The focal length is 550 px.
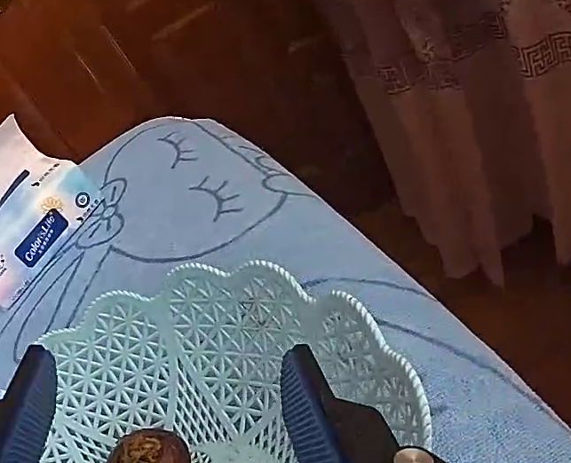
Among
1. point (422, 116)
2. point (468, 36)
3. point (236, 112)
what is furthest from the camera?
point (236, 112)

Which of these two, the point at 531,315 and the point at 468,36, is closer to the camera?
the point at 468,36

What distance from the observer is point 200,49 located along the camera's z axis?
1.129 m

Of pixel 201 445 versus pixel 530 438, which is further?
pixel 201 445

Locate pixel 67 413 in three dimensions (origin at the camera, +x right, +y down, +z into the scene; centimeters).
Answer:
(-10.1, 8.9, 23.6)

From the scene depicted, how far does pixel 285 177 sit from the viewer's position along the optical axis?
374 millimetres

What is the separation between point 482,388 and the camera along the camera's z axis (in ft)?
0.649

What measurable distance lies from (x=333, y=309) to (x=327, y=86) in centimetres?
110.5

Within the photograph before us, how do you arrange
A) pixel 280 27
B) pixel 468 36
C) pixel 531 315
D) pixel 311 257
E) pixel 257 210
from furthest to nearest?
pixel 280 27, pixel 531 315, pixel 468 36, pixel 257 210, pixel 311 257

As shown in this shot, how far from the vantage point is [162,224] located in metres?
0.366

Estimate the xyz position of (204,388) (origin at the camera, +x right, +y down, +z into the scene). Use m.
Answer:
(-0.034, 0.069, 0.233)

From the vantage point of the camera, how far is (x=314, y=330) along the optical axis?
0.197m

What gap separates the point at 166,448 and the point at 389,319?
0.368 ft

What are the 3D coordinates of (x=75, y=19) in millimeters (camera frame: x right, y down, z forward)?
(-431, -457, 1034)

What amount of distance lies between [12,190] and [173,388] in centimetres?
25.7

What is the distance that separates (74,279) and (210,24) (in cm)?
87.7

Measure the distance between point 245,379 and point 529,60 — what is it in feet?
2.231

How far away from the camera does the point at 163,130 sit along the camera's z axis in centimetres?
48.3

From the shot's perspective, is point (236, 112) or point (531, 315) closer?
point (531, 315)

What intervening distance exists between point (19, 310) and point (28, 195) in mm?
92

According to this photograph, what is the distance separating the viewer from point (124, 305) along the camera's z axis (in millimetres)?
238

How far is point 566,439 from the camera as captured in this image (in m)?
0.170

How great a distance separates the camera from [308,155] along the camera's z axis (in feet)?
4.305
